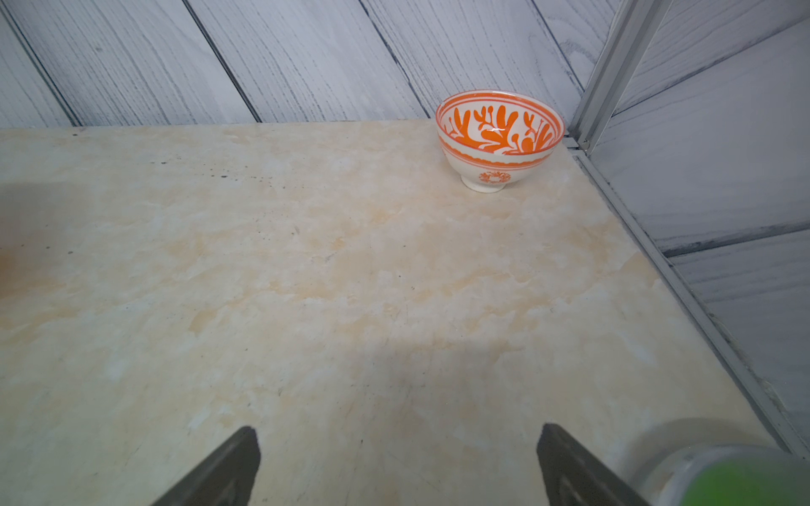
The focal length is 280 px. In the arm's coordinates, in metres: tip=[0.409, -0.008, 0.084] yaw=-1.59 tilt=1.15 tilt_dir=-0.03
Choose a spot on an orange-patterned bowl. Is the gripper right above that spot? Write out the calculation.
Orange-patterned bowl: pixel (499, 131)
Going straight down, the gripper lands at: (400, 459)
Offset right in the image ≈ 0.103 m
Offset up in the image ≈ 0.272 m
Image right, in the arm's axes = (cos(yaw), sin(yaw)) = (cos(-1.59), sin(-1.59)) = (-0.019, -1.000)
Image up, in the arm's axes = (-sin(yaw), cos(yaw)) = (1.000, -0.019)
Move = offset right · image right + offset up · image up = 0.103 · (-0.019, -1.000) + 0.272 · (1.000, -0.019) = (0.270, -0.108) m
New position = tip + move = (0.409, -0.008) + (0.270, -0.108) = (0.679, -0.116) m
Distance to move = √(0.270² + (-0.108)²) = 0.291 m
Lined up (within 0.02 m)? 0.291 ≥ 0.02, so no
